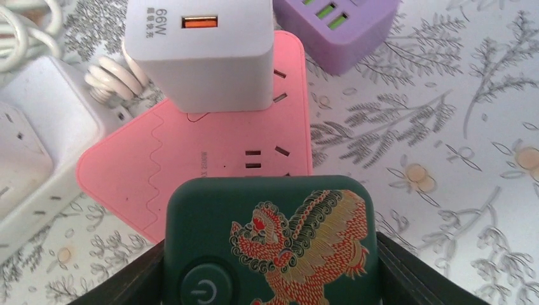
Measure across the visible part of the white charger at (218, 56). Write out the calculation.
True size ≈ 4.5 cm
Edge pixels: (129, 56), (272, 56)
Apparent size = 272 - 129 = 143 px
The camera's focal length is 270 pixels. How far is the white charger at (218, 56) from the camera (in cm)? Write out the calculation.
Depth = focal length · true size / apparent size = 270 · 4.5 / 143 = 8.5 cm
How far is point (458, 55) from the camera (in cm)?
16.3
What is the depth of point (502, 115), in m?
0.151
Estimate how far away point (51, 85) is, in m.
0.164
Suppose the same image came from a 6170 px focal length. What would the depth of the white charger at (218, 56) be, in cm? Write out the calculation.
Depth = focal length · true size / apparent size = 6170 · 4.5 / 143 = 194.2 cm
